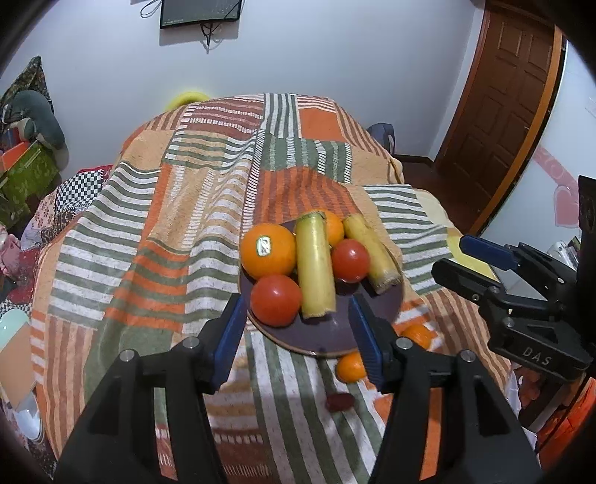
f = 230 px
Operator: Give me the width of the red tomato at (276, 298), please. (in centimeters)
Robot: 5 cm.
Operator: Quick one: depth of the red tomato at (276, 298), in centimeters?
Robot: 20 cm.
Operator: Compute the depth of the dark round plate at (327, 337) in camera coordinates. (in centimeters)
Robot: 21 cm.
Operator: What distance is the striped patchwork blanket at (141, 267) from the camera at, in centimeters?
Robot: 22 cm.
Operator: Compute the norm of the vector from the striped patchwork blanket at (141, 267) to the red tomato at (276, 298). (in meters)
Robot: 0.17 m.
